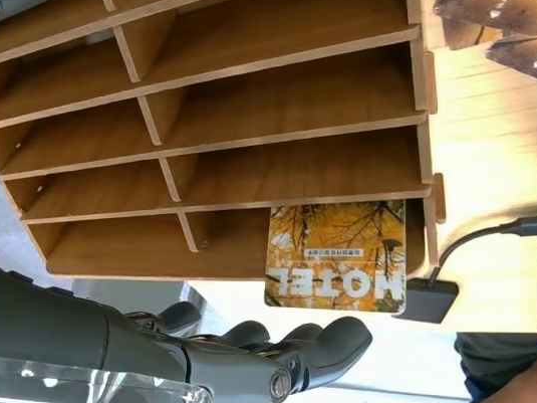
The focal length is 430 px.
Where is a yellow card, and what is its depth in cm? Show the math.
Pixel: (335, 256)
Opposite edges: (266, 256), (407, 256)
Apparent size = 407 − 266 = 141 px
True size ≈ 5.3 cm
Depth = focal length × true size / apparent size = 430 × 5.3 / 141 = 16.2 cm
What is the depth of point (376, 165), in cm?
15.6
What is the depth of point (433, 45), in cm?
22.7
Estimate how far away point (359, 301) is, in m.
0.158
